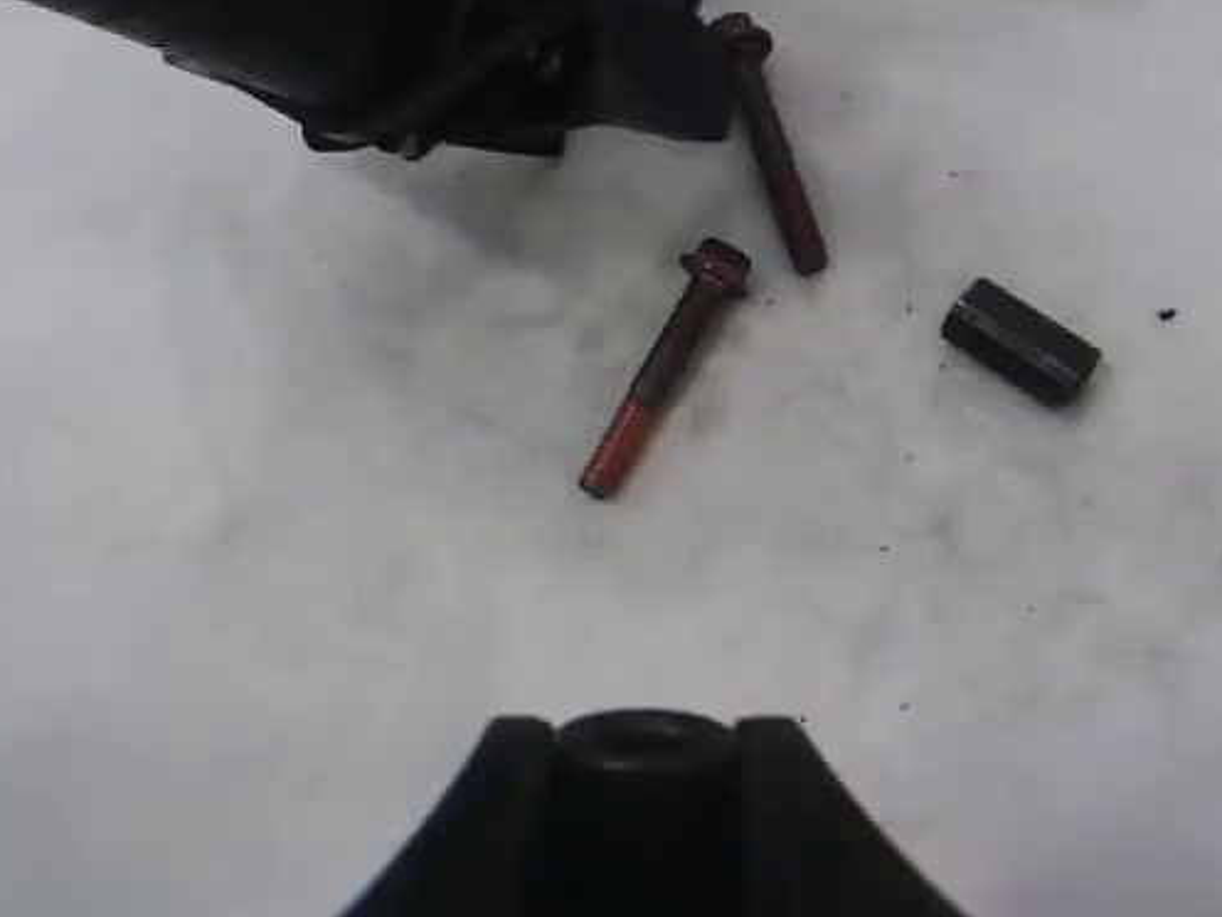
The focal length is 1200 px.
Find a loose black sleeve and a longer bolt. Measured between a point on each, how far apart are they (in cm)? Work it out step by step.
Loose black sleeve: at (1021, 343), depth ≈ 28.5 cm
Longer bolt: at (654, 366), depth ≈ 31.0 cm
Gap in the image plane ≈ 8.6 cm
Depth gap = 31.0 - 28.5 = 2.5 cm
Straight-line distance = √(gap in the image plane² + depth gap²) = √(8.6² + 2.5²) = 9.0 cm
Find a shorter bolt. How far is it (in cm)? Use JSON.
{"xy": [772, 146], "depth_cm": 31.9}
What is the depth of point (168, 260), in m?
0.364
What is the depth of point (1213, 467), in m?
0.283
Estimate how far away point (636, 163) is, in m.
0.337
